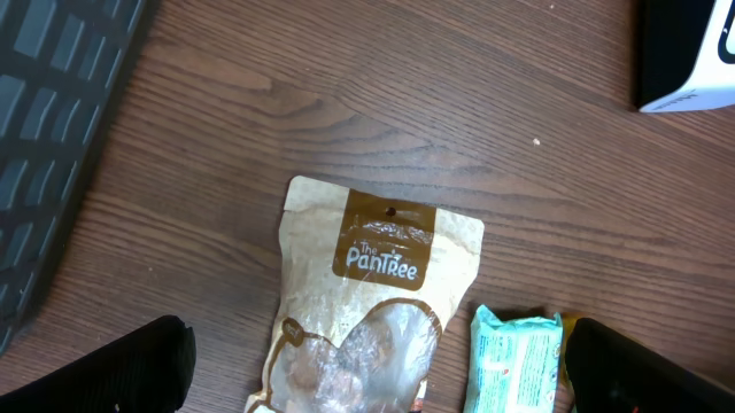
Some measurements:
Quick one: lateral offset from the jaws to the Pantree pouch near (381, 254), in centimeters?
1.0 centimeters right
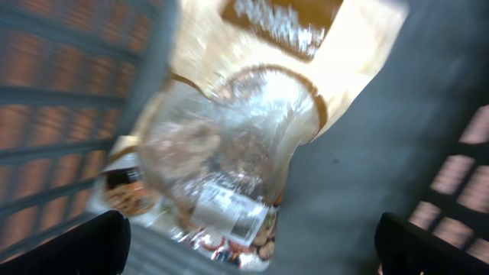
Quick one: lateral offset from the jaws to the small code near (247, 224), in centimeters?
0.2 centimeters right
